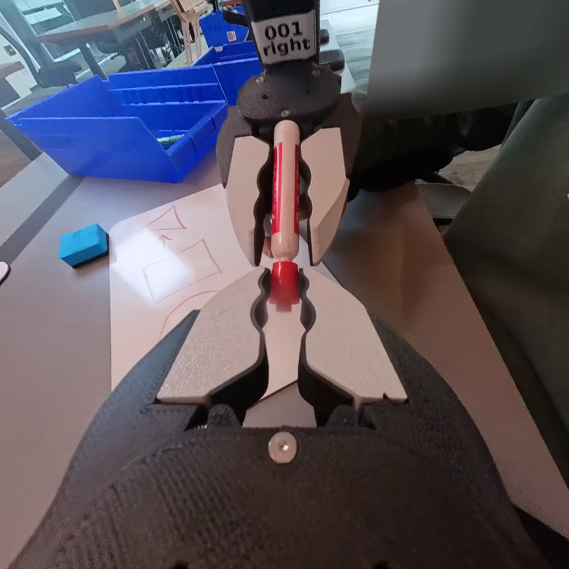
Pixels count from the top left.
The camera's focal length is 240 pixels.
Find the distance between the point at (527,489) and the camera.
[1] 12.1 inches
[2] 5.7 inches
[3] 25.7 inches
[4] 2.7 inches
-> 2
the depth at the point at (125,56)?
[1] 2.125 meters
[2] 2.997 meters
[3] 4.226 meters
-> 2
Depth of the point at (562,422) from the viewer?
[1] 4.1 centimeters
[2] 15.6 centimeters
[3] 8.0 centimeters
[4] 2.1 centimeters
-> 2
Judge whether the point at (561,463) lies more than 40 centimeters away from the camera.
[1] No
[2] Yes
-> 1
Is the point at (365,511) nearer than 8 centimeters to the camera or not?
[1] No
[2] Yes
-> 2
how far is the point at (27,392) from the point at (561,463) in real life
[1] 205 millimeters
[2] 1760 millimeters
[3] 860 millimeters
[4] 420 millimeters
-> 4
